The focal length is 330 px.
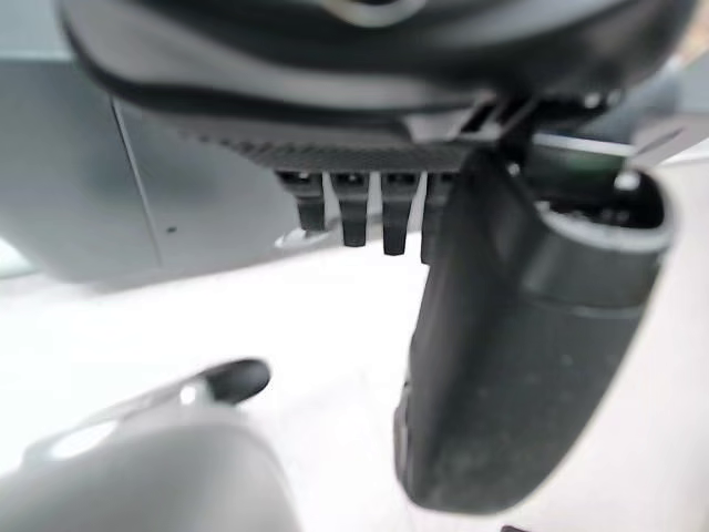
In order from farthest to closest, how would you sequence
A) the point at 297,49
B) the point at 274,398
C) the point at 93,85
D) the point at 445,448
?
the point at 274,398 > the point at 93,85 > the point at 445,448 > the point at 297,49

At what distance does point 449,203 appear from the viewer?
65 mm

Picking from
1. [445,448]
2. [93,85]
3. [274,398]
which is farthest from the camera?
[274,398]

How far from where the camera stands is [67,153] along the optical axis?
22.3 centimetres

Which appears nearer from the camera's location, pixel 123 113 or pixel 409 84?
pixel 409 84

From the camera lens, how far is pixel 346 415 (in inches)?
21.88

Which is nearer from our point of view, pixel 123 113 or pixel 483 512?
pixel 483 512

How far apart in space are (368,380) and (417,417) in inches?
21.12

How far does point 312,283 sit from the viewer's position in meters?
0.608

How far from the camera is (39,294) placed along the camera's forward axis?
1.480 feet

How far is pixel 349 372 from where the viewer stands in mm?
581

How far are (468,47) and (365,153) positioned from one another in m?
0.033

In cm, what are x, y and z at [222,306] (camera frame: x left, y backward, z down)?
(24.1, -53.7, 4.8)

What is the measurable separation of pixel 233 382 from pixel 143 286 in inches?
7.84

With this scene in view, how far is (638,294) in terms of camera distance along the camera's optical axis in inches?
2.01

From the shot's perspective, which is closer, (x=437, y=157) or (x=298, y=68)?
(x=298, y=68)

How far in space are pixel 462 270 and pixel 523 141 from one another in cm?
2.3

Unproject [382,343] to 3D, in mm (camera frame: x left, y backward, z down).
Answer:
(-21, -624, 124)

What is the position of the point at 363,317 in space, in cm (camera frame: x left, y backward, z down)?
(1.5, -62.6, 7.7)

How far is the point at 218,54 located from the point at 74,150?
0.258 m

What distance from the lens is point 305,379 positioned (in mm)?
549

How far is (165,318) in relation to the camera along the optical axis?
1.644 feet
